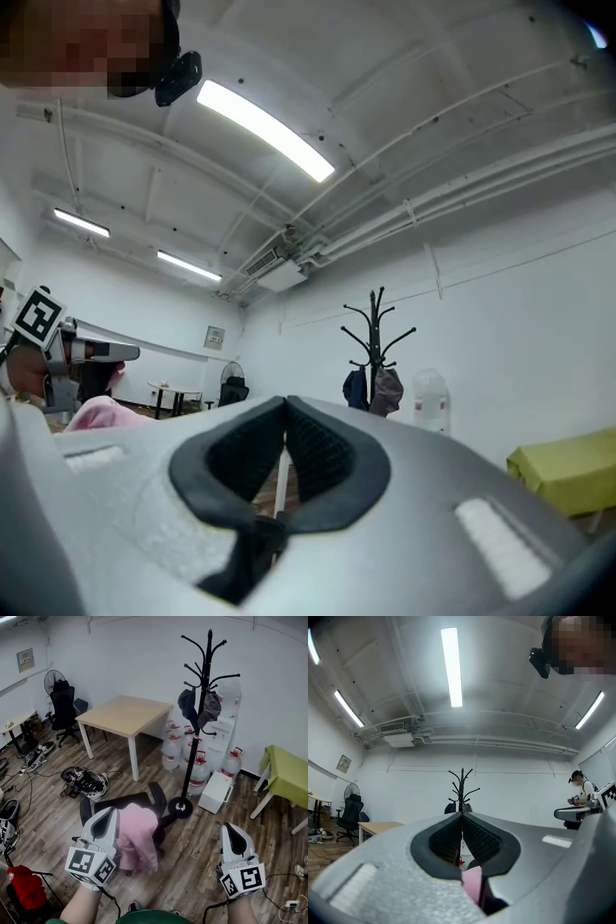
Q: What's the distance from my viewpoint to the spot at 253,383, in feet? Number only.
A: 12
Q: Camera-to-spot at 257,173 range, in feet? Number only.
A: 7
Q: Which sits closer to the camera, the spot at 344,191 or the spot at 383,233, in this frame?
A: spot at 383,233
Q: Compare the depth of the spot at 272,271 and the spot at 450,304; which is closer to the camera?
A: spot at 450,304
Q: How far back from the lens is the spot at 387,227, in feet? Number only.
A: 6
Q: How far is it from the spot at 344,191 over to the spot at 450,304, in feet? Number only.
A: 6
